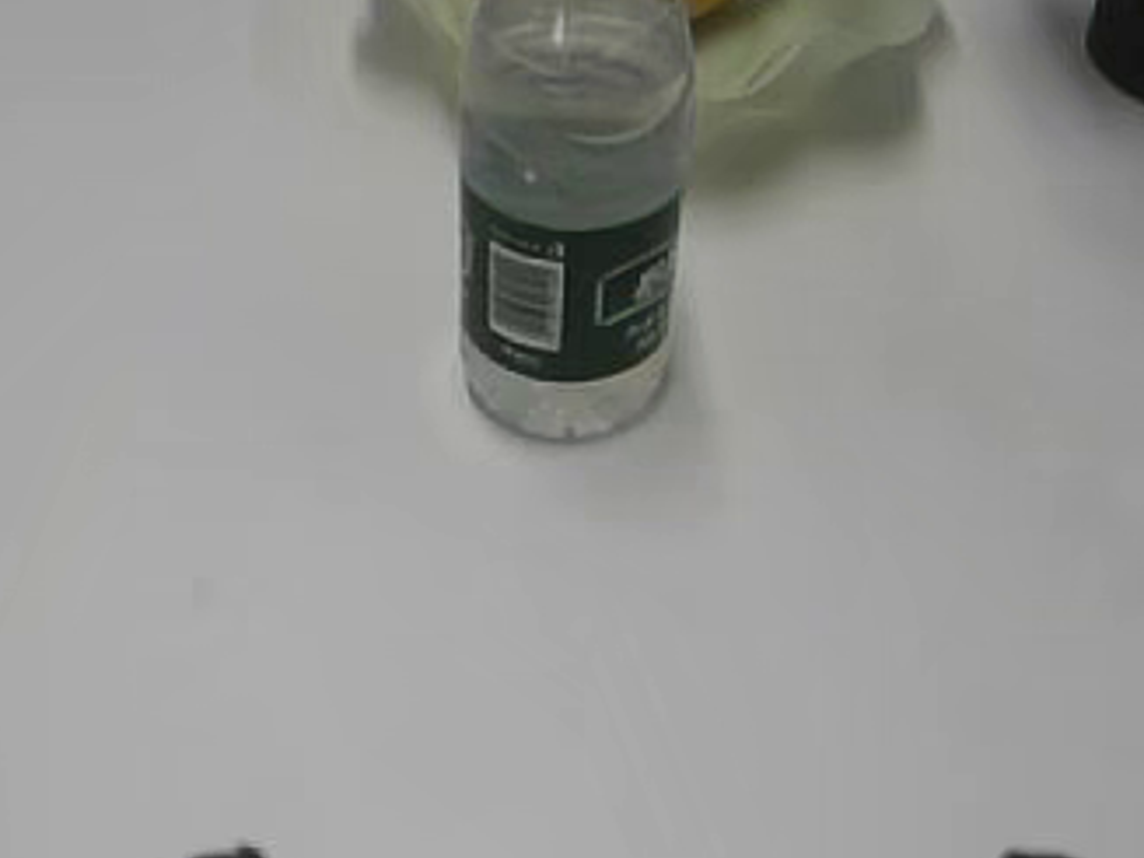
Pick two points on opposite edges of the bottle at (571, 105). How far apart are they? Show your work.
Physical size ≈ 5.3 cm
Endpoints: (463, 105), (690, 105)
Size in the image = 690 - 463 = 227 px
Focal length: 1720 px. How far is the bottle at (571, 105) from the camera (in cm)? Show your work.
Depth = focal length × physical size / size in the image = 1720 × 5.3 / 227 = 40.2 cm
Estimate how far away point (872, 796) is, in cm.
39.3
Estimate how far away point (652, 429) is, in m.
0.47
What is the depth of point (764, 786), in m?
0.39
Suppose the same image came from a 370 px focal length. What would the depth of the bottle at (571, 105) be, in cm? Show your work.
Depth = focal length × physical size / size in the image = 370 × 5.3 / 227 = 8.6 cm
